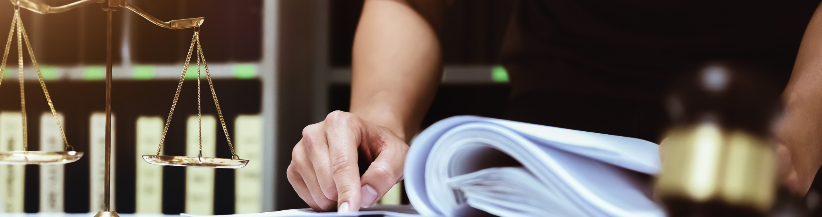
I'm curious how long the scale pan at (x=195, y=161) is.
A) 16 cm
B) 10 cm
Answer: B
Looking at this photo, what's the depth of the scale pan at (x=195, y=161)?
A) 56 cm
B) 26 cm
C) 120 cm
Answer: A
